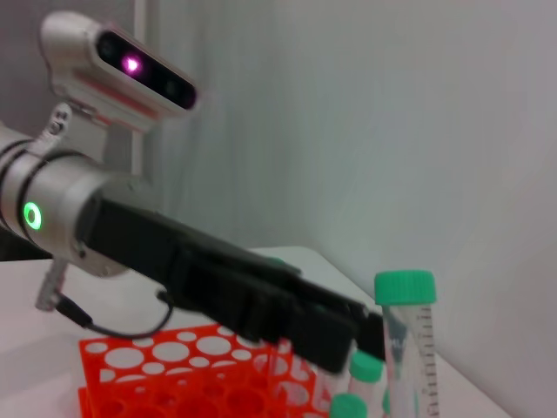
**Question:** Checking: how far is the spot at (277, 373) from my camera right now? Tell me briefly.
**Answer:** Somewhere near 40.0 centimeters.

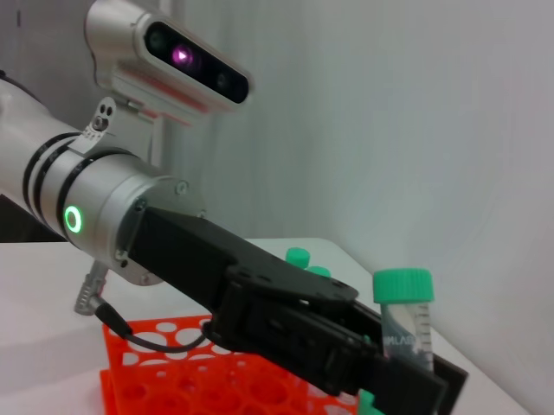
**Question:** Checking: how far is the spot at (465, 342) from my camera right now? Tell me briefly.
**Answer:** Somewhere near 53.8 centimeters.

